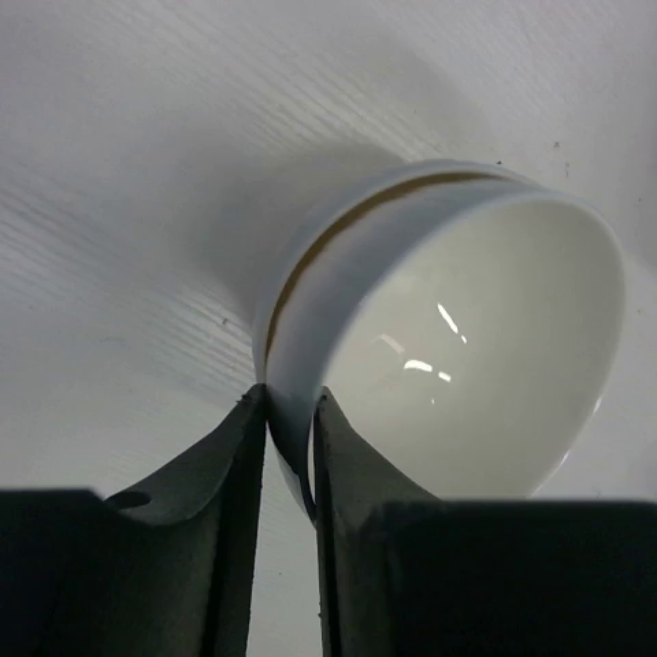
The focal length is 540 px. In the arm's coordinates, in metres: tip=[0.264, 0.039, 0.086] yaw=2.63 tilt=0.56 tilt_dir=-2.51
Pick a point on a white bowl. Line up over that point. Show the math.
White bowl: at (451, 300)
Spot straight below the gripper: (286, 421)
Offset right in the picture: about 0.065 m
Offset up in the picture: about 0.023 m
Picture right, in the arm's axes = (cos(yaw), sin(yaw)) = (cos(2.63), sin(2.63)) = (-0.872, 0.490)
Picture up, in the arm's axes = (-sin(yaw), cos(yaw)) = (-0.490, -0.872)
Move = offset right * picture right + offset up * picture up = 0.065 * (-0.872, 0.490) + 0.023 * (-0.490, -0.872) = (-0.068, 0.012) m
Target = tip + move = (0.264, 0.039) + (-0.068, 0.012) = (0.196, 0.051) m
Distance to move = sqrt((-0.068)^2 + 0.012^2) = 0.069 m
Lined up to begin with (within 0.02 m)? 0.069 >= 0.02, so no
